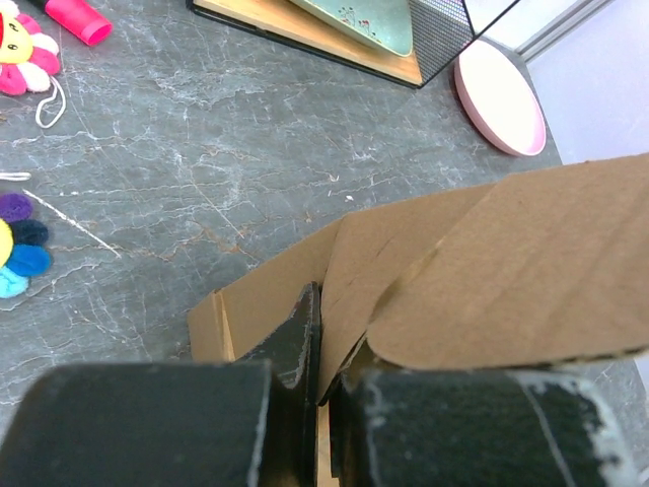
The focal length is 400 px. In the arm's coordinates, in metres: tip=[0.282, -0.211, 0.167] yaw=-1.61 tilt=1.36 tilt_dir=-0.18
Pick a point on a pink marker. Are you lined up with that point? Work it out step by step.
Pink marker: at (86, 30)
Spot straight below the gripper: (265, 324)
Offset right in the image ≈ -0.119 m
Offset up in the image ≈ 0.213 m
Image right, in the arm's axes = (cos(yaw), sin(yaw)) = (cos(-1.61), sin(-1.61)) = (-0.039, -0.999)
Image up, in the arm's axes = (-sin(yaw), cos(yaw)) = (0.999, -0.039)
Move = offset right × image right + offset up × image up = -0.119 × (-0.039, -0.999) + 0.213 × (0.999, -0.039) = (0.217, 0.111) m
Target = tip + move = (0.282, -0.211) + (0.217, 0.111) = (0.499, -0.100) m
Length of the move = √(0.217² + 0.111²) = 0.244 m
Lined up (within 0.02 m)? 0.244 ≥ 0.02, so no
